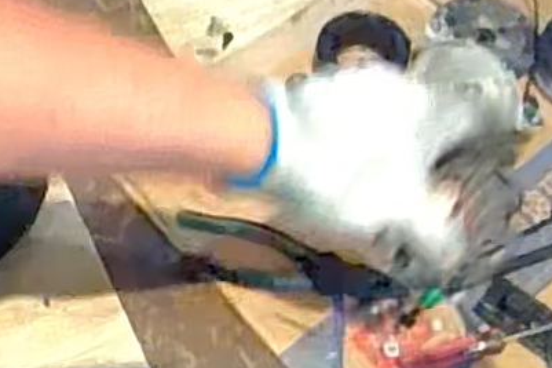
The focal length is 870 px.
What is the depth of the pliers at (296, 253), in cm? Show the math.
Edge pixels: (191, 254), (402, 289)
Physical size parallel to the image plane ≈ 18.4 cm
Size in pixels = √((402 − 191)² + (289 − 254)²) = 214 px
Distance from the camera = focal length × physical size ÷ size in pixels = 870 × 18.4 ÷ 214 = 74.8 cm
